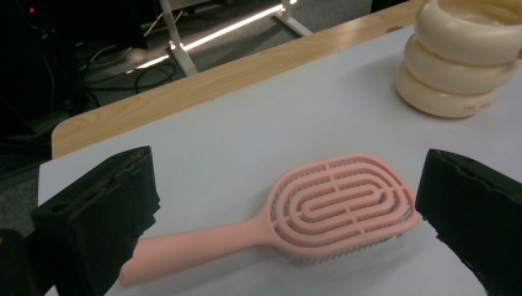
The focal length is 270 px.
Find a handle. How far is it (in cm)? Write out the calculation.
Position in the image: (168, 254)
Endpoints: (188, 231), (197, 264)
Apparent size = sqrt((197 - 188)**2 + (264 - 231)**2) = 34 px
Actual size ~ 2.3 cm
Depth = focal length * actual size / apparent size = 270 * 2.3 / 34 = 18.3 cm
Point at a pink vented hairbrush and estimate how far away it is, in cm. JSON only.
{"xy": [340, 206], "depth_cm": 19.4}
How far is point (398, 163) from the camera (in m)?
0.253
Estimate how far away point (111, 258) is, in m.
0.067
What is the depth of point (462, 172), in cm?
7.3
